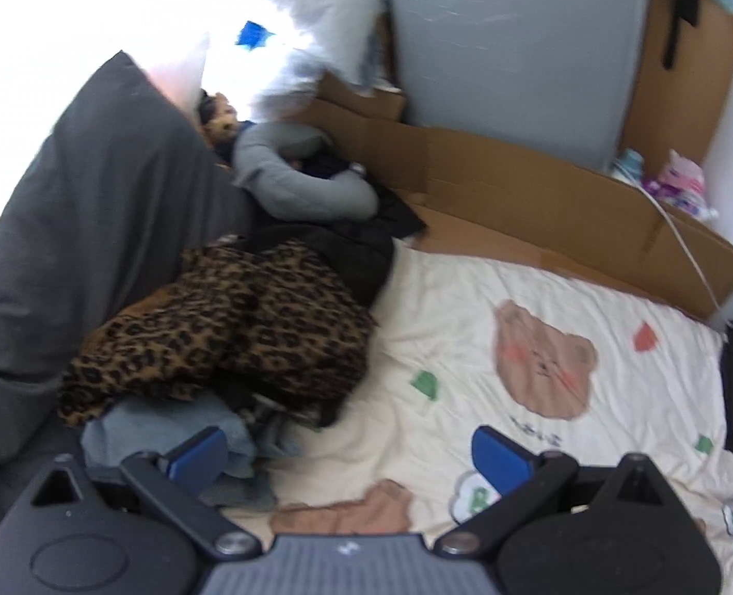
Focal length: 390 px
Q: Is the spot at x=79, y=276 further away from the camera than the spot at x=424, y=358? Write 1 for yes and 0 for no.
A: 0
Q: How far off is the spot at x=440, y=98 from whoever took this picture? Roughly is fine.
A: 63 cm
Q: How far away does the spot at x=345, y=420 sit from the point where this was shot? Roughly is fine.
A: 53 cm
